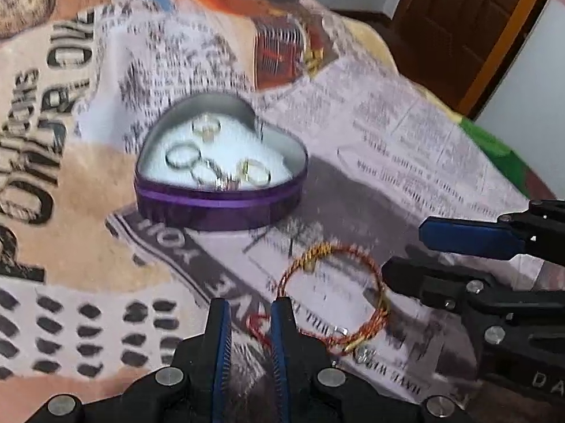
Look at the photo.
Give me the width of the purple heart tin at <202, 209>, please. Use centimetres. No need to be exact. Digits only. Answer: 10
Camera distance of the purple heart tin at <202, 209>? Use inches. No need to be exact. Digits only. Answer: 7
